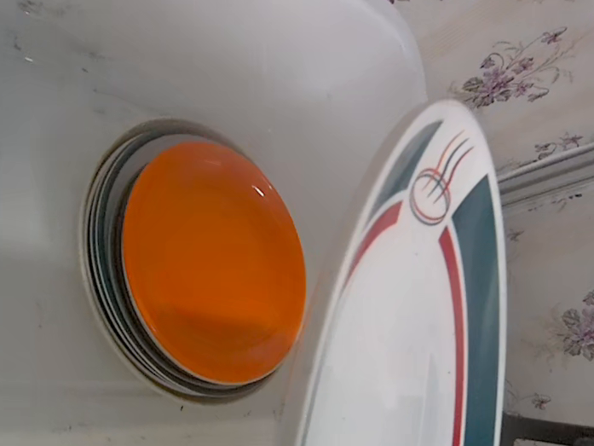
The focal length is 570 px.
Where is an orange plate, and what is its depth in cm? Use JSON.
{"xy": [210, 235], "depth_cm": 38.3}
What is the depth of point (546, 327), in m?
0.819
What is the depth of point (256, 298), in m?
0.404
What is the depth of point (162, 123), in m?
0.406
